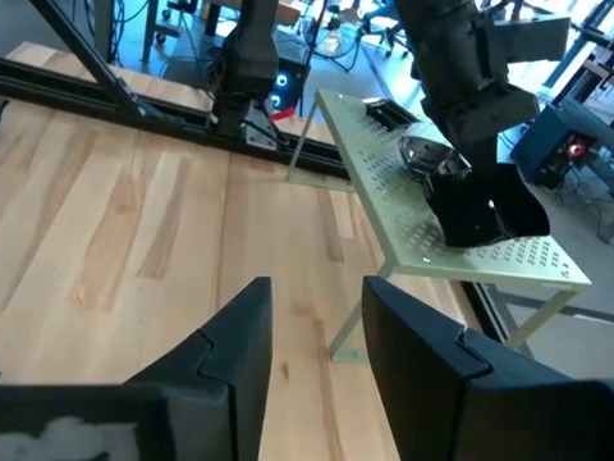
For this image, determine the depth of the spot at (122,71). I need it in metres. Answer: 0.715 metres, roughly.
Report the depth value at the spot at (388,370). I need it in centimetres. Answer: It's roughly 8.8 centimetres from the lens.
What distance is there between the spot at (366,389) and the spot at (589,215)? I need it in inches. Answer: About 143.2 inches.
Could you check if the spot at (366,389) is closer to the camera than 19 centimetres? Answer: no
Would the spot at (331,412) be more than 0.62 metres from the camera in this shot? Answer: no
